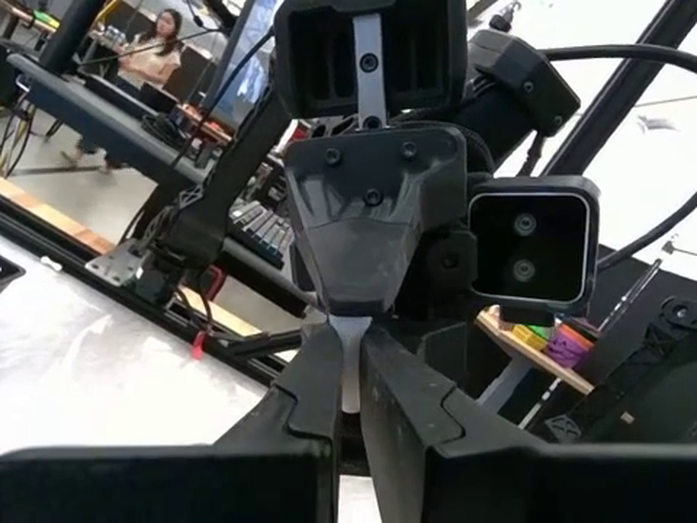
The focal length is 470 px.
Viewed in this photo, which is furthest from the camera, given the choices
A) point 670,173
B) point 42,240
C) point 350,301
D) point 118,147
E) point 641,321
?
point 670,173

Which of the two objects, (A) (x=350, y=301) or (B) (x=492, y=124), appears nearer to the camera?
(A) (x=350, y=301)

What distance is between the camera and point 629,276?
2870mm

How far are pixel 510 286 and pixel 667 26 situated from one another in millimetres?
552

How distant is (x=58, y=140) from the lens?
3834 mm

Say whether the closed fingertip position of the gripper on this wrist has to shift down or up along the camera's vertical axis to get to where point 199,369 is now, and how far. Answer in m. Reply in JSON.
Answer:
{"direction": "down", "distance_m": 0.110}

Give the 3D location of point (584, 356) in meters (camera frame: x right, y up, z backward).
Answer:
(1.085, -0.441, -2.265)

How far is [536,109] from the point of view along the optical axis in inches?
9.26

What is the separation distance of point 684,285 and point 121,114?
283.9 centimetres

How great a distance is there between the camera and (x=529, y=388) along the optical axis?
2346 millimetres

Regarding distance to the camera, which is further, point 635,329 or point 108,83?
point 635,329

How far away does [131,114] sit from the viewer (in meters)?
1.018

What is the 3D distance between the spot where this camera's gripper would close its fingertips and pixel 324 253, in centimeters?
2.4

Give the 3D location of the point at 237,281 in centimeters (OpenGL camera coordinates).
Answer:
(-22.7, -4.0, -93.9)

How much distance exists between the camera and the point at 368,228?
0.126 meters

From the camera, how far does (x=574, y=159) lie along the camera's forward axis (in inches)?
23.52

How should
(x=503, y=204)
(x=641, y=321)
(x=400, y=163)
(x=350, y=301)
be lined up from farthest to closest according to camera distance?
(x=641, y=321) > (x=503, y=204) > (x=400, y=163) > (x=350, y=301)

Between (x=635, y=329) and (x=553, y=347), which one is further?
(x=635, y=329)

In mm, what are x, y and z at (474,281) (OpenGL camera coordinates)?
(51, -8, -197)

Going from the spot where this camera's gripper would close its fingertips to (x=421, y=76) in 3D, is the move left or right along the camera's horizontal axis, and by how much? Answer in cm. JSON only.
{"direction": "right", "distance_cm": 2.5}

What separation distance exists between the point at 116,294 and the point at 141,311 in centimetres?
3.8

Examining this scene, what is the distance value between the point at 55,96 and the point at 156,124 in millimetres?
200

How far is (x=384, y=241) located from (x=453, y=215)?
47 millimetres

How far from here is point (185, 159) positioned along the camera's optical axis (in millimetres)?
929

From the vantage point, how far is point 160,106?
46.65 inches

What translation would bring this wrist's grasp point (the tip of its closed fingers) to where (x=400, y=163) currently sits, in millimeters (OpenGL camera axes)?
(16, 51, -41)

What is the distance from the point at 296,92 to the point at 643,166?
4120 millimetres
